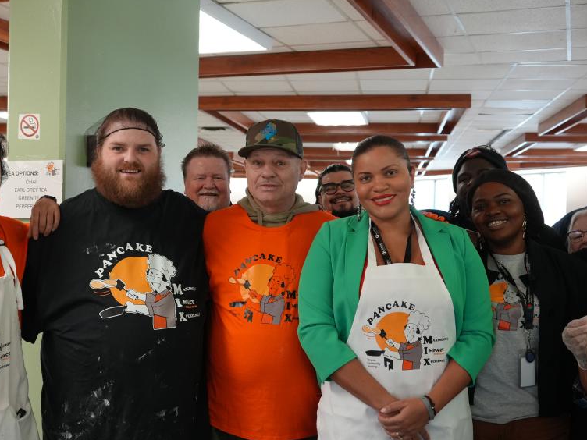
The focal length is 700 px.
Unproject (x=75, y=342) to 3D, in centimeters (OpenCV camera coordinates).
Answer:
(-69, 39, 217)

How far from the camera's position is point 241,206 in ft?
7.97

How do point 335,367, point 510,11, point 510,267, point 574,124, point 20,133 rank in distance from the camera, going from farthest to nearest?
point 574,124 > point 510,11 > point 20,133 > point 510,267 > point 335,367

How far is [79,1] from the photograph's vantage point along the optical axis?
10.5 ft

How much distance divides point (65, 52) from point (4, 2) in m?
1.57

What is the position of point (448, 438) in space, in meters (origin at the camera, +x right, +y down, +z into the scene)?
(0.45, 0.65, 2.11)

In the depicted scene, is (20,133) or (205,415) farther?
(20,133)

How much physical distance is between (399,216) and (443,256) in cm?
18

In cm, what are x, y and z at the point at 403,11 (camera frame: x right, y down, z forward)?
(74, -141, 491)

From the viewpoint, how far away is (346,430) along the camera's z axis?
2092 mm

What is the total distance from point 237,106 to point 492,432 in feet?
21.5

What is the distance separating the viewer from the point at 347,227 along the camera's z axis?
2.24 m

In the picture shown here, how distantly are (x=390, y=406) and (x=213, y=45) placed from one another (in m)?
4.44

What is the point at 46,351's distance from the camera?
2.25 m

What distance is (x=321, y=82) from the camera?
766cm

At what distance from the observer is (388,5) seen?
4.64 metres

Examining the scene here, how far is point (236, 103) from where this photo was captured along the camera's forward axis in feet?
27.6

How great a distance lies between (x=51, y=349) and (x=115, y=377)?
258mm

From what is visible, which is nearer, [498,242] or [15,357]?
[15,357]

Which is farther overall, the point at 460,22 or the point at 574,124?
the point at 574,124

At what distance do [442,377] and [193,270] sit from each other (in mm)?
842

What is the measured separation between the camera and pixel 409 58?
5961 millimetres

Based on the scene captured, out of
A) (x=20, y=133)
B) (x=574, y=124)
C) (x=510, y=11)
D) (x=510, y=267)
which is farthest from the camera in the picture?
(x=574, y=124)
